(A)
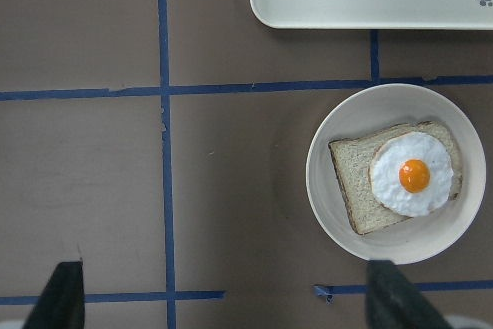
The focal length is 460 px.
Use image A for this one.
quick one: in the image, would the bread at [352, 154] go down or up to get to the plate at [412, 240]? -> down
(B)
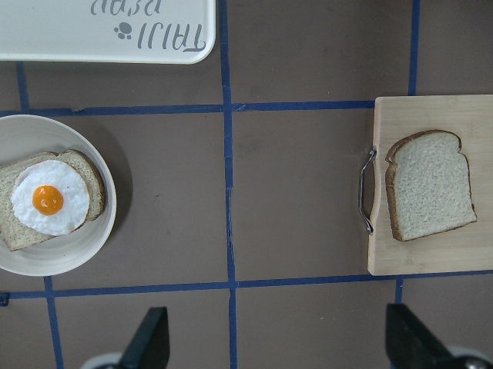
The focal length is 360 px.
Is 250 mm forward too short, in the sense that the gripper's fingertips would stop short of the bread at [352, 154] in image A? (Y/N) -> Y
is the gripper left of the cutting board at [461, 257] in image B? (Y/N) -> Y
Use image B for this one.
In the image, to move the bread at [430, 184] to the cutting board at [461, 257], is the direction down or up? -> down
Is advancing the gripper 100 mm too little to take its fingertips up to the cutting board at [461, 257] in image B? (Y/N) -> Y
